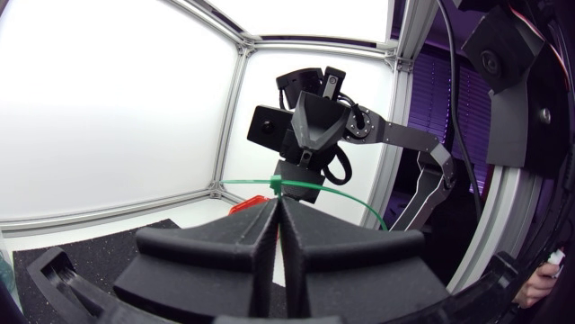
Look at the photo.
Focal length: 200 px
So how far away from us is the surface at <194, 54> in this picture in m?
0.704 meters
How far back from the lens is the surface at <151, 97> in m?
0.588 meters
which is deeper the surface at <191, 219> or the surface at <209, 105>
The surface at <209, 105>
What is the true 3D distance from the surface at <164, 67> to the surface at <191, 219> in m?
0.565 meters
